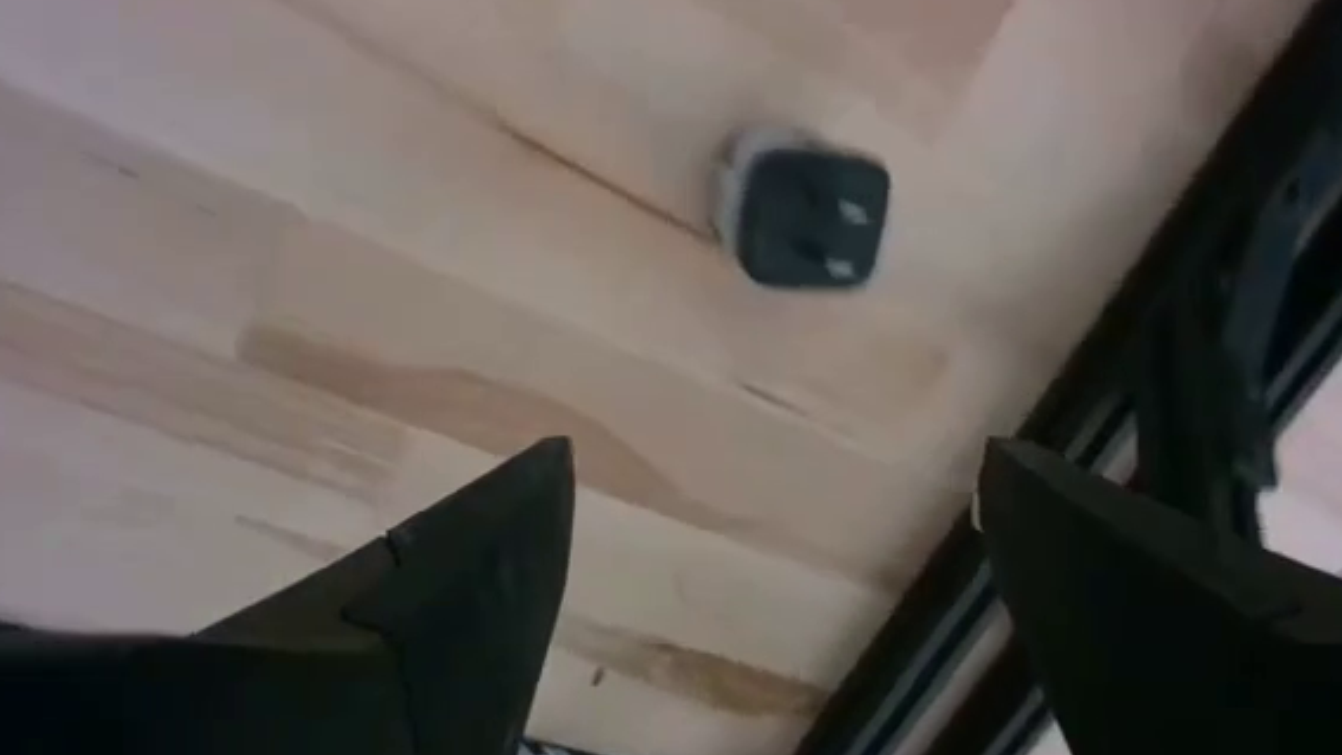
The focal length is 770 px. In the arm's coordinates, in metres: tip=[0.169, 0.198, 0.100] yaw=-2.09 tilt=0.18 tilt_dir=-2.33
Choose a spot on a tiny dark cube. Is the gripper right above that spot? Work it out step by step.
Tiny dark cube: at (805, 211)
Spot straight below the gripper: (691, 261)
Gap right in the image ≈ 0.025 m
Gap up in the image ≈ 0.017 m
Image right, in the arm's axes = (cos(yaw), sin(yaw)) = (cos(-2.09), sin(-2.09)) = (-0.496, -0.868)
Image up, in the arm's axes = (-sin(yaw), cos(yaw)) = (0.868, -0.496)
Move = gap right · image right + gap up · image up = 0.025 · (-0.496, -0.868) + 0.017 · (0.868, -0.496) = (0.002, -0.030) m
New position = tip + move = (0.169, 0.198) + (0.002, -0.030) = (0.171, 0.168) m
Length of the move = √(0.002² + (-0.030)²) = 0.030 m
Lined up (within 0.02 m)? 0.030 ≥ 0.02, so no
